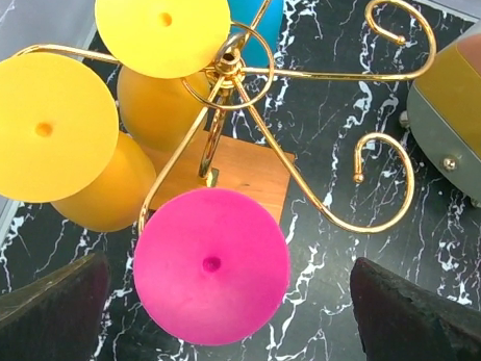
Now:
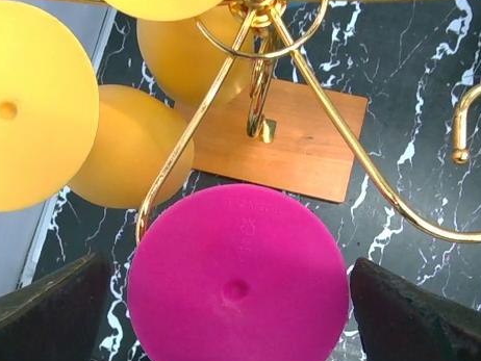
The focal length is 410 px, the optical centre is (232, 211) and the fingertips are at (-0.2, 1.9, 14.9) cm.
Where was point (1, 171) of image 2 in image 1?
[35, 173]
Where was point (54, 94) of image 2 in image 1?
[84, 120]
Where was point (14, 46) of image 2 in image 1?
[55, 84]
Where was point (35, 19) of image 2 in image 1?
[73, 67]
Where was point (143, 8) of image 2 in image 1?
[146, 68]
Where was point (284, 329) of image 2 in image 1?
[248, 295]
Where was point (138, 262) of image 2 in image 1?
[141, 242]
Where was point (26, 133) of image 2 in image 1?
[57, 147]
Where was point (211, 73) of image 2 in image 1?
[185, 120]
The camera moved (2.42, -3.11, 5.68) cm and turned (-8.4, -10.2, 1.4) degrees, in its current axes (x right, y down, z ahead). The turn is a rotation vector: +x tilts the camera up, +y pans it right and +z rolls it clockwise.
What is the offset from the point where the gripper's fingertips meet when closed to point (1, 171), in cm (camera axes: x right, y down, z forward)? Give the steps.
In image 1: (35, 173)
Lens distortion: small
With the camera's turn undone = (35, 173) rotated by (8.4, 10.2, -1.4) degrees = (114, 119)
Parallax in x = 114 - 1 = 113 px
Pixels from centre = 114 - 232 = -118 px
Depth = (focal length · move right - pixels from centre · move ahead) / parallax = (410 · 2.42 - (-118) · 5.68) / 113 = (992.2 - (-670.24)) / 113 = 1662.44 / 113 = 14.7 cm
Right of the camera = (x - centre x) · depth / focal length = (1 - 232) · 14.7 / 410 = -8.3 cm
Down from the camera = (y - centre y) · depth / focal length = (171 - 211) · 14.7 / 410 = -1.4 cm
From the fingertips = (right, down, depth) - fingertips = (-8.3, -1.4, 14.7) - (-0.2, 1.9, 14.9) = (-8.1, -3.3, -0.2) cm
Between the fingers? no
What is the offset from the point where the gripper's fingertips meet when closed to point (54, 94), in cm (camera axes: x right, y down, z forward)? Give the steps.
In image 1: (84, 120)
Lens distortion: small
With the camera's turn undone = (84, 120) rotated by (8.4, 10.2, -1.4) degrees = (155, 63)
Parallax in x = 155 - 54 = 101 px
Pixels from centre = 155 - 232 = -77 px
Depth = (focal length · move right - pixels from centre · move ahead) / parallax = (410 · 2.42 - (-77) · 5.68) / 101 = (992.2 - (-437.36)) / 101 = 1429.56 / 101 = 14.2 cm
Right of the camera = (x - centre x) · depth / focal length = (54 - 232) · 14.2 / 410 = -6.2 cm
Down from the camera = (y - centre y) · depth / focal length = (94 - 211) · 14.2 / 410 = -4.1 cm
From the fingertips = (right, down, depth) - fingertips = (-6.2, -4.1, 14.2) - (-0.2, 1.9, 14.9) = (-6.0, -6.0, -0.7) cm
Between the fingers? no
